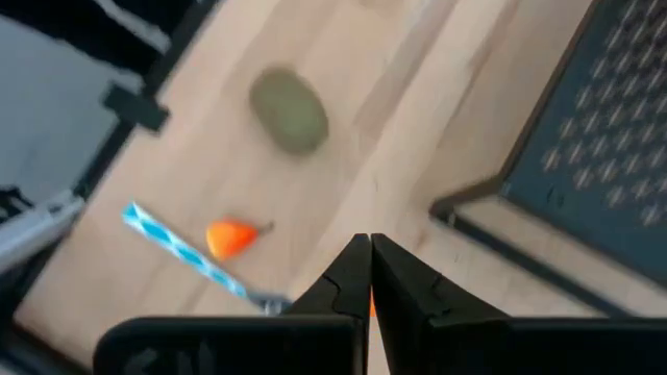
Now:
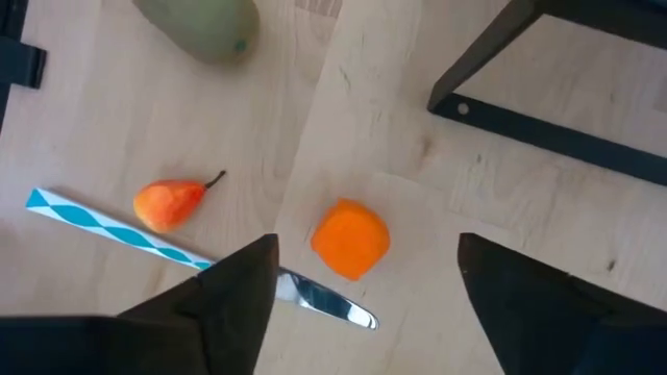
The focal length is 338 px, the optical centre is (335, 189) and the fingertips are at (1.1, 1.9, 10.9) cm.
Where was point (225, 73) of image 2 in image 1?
[292, 159]
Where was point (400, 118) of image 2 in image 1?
[407, 216]
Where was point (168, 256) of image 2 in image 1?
[213, 279]
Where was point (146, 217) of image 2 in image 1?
[213, 245]
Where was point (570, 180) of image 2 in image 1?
[517, 285]
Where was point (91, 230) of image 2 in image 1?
[162, 245]
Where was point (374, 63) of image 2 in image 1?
[396, 176]
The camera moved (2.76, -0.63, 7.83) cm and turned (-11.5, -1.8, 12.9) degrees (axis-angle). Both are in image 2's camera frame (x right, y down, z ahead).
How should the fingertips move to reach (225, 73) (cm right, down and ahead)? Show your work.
Same point in image 1: (292, 159)
Lens distortion: small
Corrected for the turn = (292, 159) rotated by (11.5, 1.8, -12.9) degrees = (288, 99)
Disparity in x = 288 - 225 = 63 px
Pixels from centre = 288 - 335 = -47 px
Depth = (focal length × move right - pixels from centre × move ahead) / disparity = (338 × 2.76 - (-47) × 7.83) / 63 = (932.88 - (-368.01)) / 63 = 1300.89 / 63 = 20.6 cm
Right of the camera = (x - centre x) × depth / focal length = (225 - 335) × 20.6 / 338 = -6.7 cm
Down from the camera = (y - centre y) × depth / focal length = (73 - 189) × 20.6 / 338 = -7.1 cm
From the fingertips = (right, down, depth) - fingertips = (-6.7, -7.1, 20.6) - (1.1, 1.9, 10.9) = (-7.8, -9.0, 9.7) cm
Between the fingers? no
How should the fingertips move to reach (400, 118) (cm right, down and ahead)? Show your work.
Same point in image 1: (407, 216)
Lens distortion: small
Corrected for the turn = (407, 216) rotated by (11.5, 1.8, -12.9) degrees = (415, 130)
Disparity in x = 415 - 400 = 15 px
Pixels from centre = 415 - 335 = 80 px
Depth = (focal length × move right - pixels from centre × move ahead) / disparity = (338 × 2.76 - 80 × 7.83) / 15 = (932.88 - 626.4) / 15 = 306.48 / 15 = 20.4 cm
Right of the camera = (x - centre x) × depth / focal length = (400 - 335) × 20.4 / 338 = 3.9 cm
Down from the camera = (y - centre y) × depth / focal length = (118 - 189) × 20.4 / 338 = -4.3 cm
From the fingertips = (right, down, depth) - fingertips = (3.9, -4.3, 20.4) - (1.1, 1.9, 10.9) = (2.8, -6.2, 9.5) cm
Between the fingers? no
